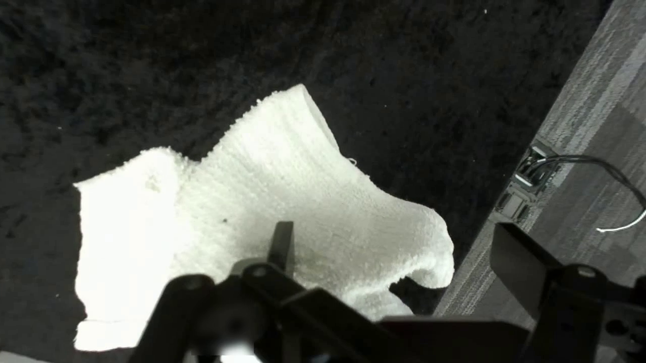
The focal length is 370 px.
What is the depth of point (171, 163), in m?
0.19
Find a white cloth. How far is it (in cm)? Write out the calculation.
Location: (283, 176)
Opposite edges: (80, 232), (391, 195)
Size in the image = sqrt((391 - 80)^2 + (232 - 195)^2) = 313 px
Real size ≈ 17.4 cm
Distance from the camera = focal length * real size / size in the image = 370 * 17.4 / 313 = 20.6 cm
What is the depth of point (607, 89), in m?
1.24
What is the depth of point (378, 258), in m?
0.18
